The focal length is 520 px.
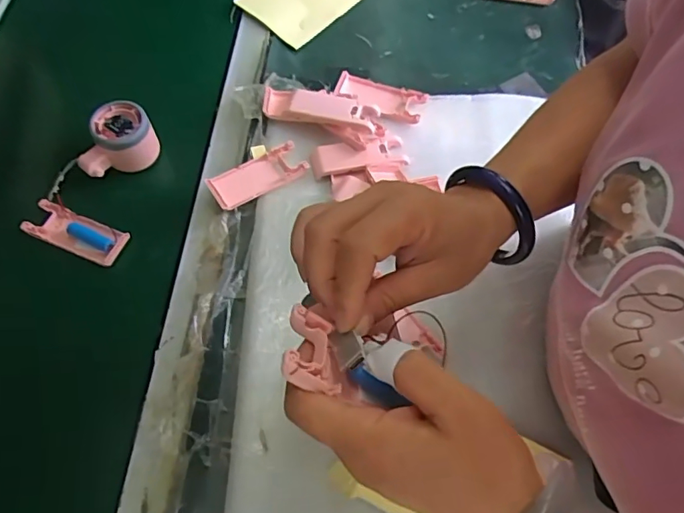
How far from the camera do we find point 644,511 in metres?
0.248

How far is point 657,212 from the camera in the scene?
0.818 ft

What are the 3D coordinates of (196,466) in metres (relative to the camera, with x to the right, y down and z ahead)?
(-0.124, 0.179, 0.437)

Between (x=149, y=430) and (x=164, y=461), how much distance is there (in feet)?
0.102

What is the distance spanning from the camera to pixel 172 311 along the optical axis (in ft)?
1.619

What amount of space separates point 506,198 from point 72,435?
1.584ft

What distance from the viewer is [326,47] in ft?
2.187

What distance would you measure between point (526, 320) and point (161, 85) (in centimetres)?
60.4

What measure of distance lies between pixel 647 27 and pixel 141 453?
48.6 cm

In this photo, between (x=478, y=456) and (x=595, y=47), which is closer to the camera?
(x=478, y=456)

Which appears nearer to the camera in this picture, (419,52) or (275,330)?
(275,330)

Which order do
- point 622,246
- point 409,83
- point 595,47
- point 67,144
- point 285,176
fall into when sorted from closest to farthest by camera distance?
point 622,246, point 285,176, point 409,83, point 67,144, point 595,47

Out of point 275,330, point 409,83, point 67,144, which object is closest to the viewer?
point 275,330

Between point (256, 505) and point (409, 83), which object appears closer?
point (256, 505)

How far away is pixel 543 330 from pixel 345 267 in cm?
31.9

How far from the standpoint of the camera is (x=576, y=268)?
0.960 ft

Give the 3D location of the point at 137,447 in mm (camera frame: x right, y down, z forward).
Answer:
(-178, 166, 449)

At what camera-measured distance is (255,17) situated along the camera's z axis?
2.207 feet

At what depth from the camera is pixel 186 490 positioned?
430 mm

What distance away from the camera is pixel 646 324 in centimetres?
25.5

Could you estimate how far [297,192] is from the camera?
1.813ft

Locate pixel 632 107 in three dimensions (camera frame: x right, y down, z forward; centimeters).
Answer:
(14.8, -7.6, 26.4)

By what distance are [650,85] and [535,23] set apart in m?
0.512
